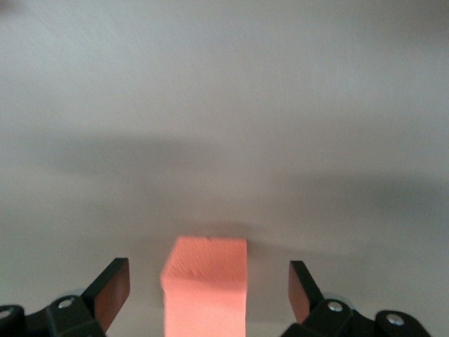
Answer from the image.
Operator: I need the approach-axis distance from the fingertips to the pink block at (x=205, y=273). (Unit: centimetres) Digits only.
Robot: 2.9
